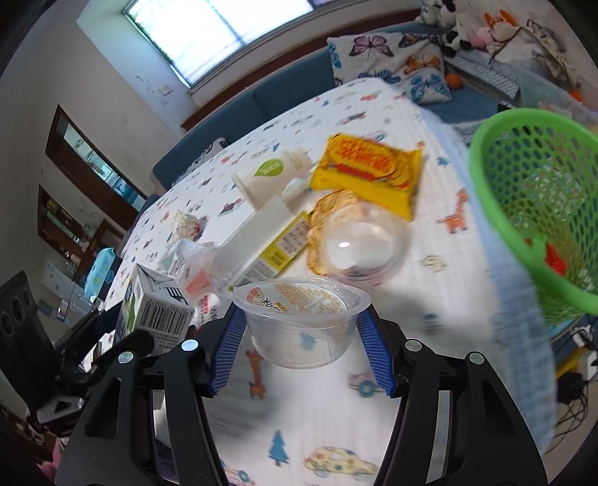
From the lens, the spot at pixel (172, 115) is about 144 cm away.
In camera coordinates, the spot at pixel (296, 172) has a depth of 24 cm.
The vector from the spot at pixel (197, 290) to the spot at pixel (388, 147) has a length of 24 cm.
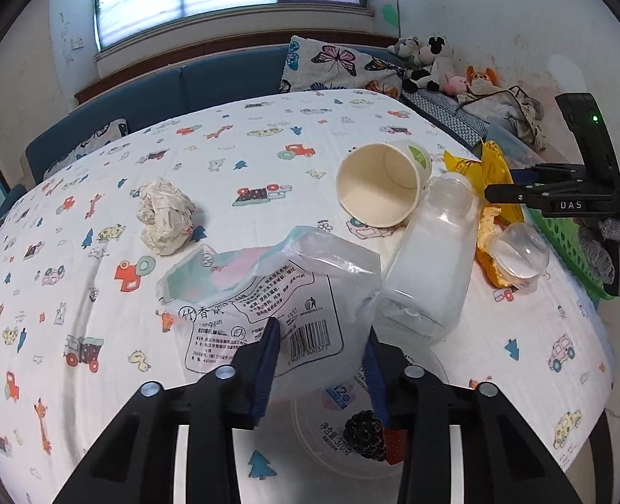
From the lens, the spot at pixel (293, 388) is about 10 cm away.
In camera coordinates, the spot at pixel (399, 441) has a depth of 10 cm.
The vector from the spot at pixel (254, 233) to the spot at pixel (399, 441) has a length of 18 cm.
